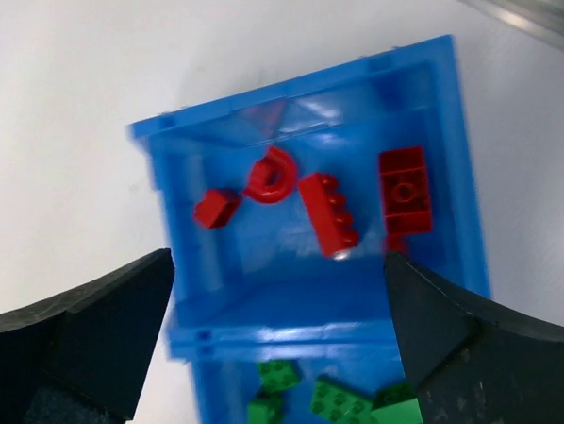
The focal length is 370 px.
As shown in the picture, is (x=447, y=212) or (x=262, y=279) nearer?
(x=447, y=212)

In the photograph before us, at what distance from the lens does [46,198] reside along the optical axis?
1.453 ft

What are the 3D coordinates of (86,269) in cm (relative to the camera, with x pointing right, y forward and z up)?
(-22.5, 42.7, -6.6)

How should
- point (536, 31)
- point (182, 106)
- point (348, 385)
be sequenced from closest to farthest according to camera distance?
point (536, 31), point (348, 385), point (182, 106)

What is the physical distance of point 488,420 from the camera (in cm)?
7.2

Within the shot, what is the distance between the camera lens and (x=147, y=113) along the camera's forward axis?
15.04 inches

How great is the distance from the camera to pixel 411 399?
274 millimetres

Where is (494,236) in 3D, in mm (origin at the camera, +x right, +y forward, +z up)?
(162, 276, -19)

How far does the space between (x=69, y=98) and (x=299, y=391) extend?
397mm

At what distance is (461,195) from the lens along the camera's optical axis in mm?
182

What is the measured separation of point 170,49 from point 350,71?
24.0 cm

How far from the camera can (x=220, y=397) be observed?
333mm

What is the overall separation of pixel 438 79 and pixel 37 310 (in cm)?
18.7

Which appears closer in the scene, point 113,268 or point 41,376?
point 41,376

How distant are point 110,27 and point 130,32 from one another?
2.8 cm

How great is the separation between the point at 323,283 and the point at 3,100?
1.483ft

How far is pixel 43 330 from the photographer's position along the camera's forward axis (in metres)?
0.075

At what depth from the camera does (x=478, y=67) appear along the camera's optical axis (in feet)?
0.892

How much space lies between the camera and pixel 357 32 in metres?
0.302

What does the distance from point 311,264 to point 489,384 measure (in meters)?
0.258

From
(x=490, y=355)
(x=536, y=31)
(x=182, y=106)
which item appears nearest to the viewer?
(x=490, y=355)

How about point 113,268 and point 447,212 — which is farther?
point 113,268

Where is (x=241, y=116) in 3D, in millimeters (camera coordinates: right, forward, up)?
(-25, 237, 61)
